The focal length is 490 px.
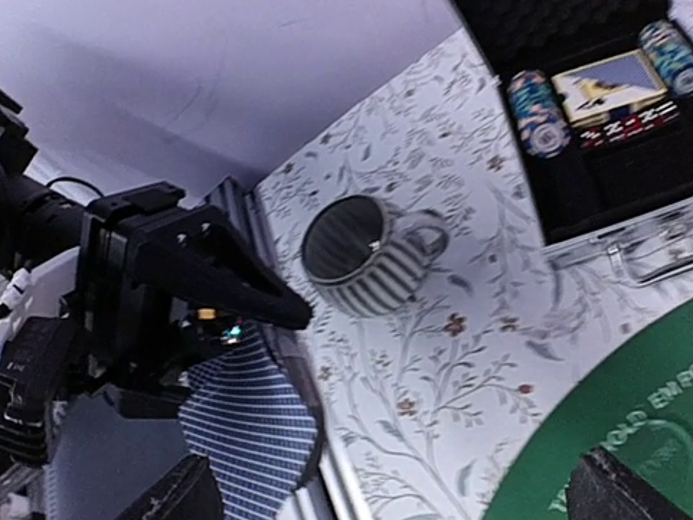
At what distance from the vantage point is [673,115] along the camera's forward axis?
0.33m

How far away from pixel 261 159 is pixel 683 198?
22.39 inches

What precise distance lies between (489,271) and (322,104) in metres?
0.40

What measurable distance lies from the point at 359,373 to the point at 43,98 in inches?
20.93

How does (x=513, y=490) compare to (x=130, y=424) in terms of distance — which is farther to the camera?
(x=130, y=424)

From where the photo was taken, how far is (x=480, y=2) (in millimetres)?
372

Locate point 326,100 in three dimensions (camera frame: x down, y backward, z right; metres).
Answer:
(-0.227, -0.674, -0.031)

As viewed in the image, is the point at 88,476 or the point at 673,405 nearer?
the point at 673,405

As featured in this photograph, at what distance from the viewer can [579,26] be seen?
39.6 cm

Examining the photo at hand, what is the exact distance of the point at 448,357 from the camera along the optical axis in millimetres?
379

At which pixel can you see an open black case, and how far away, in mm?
(602, 90), 372 mm

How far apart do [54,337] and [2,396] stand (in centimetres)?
3.0

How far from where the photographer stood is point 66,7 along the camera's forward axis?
0.48 metres

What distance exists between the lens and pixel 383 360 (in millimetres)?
412

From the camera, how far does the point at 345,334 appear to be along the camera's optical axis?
0.45 m

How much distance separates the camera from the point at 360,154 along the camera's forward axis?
0.56m

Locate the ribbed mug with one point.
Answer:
(358,255)

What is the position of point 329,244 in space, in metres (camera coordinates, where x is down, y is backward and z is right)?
(-0.014, -0.426, -0.015)

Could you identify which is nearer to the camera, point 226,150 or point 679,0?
point 679,0
